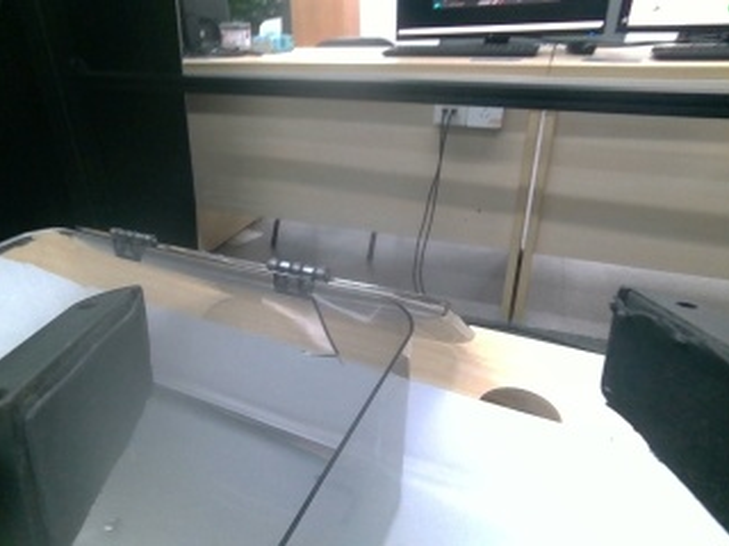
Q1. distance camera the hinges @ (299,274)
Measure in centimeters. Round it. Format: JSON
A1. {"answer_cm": 22}

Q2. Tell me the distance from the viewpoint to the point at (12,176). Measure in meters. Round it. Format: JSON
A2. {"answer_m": 1.25}

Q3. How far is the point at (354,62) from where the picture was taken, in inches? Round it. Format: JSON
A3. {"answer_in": 51}

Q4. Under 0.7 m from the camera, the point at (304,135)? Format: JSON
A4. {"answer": false}

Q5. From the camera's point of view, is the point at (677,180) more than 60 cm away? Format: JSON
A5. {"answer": true}

